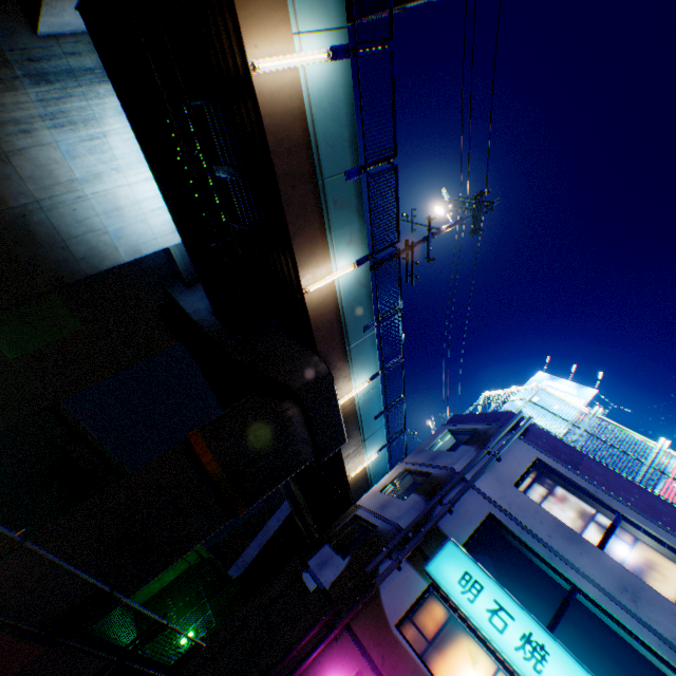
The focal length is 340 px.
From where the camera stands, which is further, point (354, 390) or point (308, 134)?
point (354, 390)

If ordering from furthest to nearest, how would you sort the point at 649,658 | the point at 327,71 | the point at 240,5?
the point at 649,658, the point at 327,71, the point at 240,5

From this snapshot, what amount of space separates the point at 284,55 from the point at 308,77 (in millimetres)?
645

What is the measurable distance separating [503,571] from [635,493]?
17.2 ft

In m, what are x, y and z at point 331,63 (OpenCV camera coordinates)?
(-0.15, -6.08, 7.50)

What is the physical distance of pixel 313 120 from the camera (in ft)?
25.6

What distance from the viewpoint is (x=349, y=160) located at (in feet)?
28.9

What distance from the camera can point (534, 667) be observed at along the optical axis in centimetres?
845

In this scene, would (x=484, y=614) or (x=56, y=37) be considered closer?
(x=484, y=614)

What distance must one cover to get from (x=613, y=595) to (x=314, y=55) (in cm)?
1560

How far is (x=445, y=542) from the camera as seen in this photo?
10.9 metres

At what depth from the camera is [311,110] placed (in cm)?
768

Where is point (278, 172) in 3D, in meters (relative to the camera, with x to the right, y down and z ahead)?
(-1.38, -3.82, 7.82)

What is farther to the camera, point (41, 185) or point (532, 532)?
point (41, 185)

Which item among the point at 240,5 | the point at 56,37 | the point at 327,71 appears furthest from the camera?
the point at 56,37

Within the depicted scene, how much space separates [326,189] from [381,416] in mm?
10354

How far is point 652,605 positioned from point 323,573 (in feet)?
30.4

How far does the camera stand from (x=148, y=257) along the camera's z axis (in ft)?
55.1

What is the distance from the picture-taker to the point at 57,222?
12477 millimetres

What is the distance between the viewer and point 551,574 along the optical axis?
1042 centimetres

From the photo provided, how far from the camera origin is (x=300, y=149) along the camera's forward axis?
7.92 metres

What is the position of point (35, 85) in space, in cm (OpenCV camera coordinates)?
(-964, -806, 1077)

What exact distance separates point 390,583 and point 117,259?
15739 millimetres
